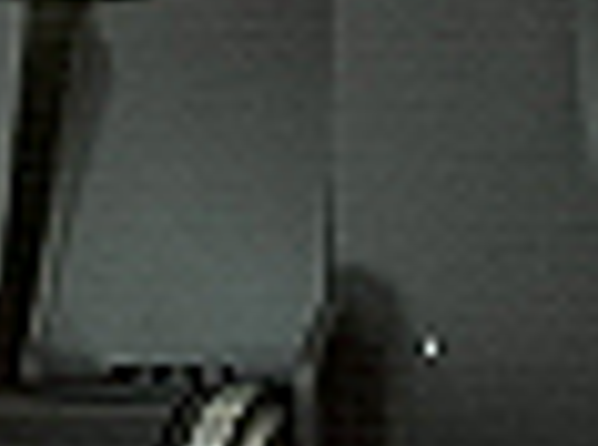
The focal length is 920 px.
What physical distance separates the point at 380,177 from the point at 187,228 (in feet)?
0.438

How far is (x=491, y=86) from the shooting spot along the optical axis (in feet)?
1.402

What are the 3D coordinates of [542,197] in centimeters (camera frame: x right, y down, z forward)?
(11.1, -1.2, 40.8)

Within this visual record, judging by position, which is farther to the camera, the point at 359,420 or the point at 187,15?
the point at 187,15

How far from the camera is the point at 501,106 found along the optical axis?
423 mm

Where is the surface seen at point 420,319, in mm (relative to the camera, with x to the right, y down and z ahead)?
(56, 44, 411)

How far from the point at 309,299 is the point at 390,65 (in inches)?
4.95

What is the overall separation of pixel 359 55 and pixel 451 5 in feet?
0.166

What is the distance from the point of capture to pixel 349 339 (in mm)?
416

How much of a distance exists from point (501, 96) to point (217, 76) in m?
0.183

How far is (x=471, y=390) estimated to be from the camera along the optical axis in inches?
15.62

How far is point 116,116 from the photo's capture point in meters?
0.553

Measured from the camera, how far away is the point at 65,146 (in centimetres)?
55.8

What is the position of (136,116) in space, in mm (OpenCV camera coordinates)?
(-92, -61, 549)

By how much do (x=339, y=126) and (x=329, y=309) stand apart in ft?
0.296

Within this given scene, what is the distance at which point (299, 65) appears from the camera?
521 millimetres

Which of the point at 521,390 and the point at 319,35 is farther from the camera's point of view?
the point at 319,35

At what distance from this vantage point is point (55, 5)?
0.570 meters

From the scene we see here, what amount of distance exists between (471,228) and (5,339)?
10.69 inches

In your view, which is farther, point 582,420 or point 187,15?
point 187,15

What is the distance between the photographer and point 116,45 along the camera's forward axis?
0.565 meters
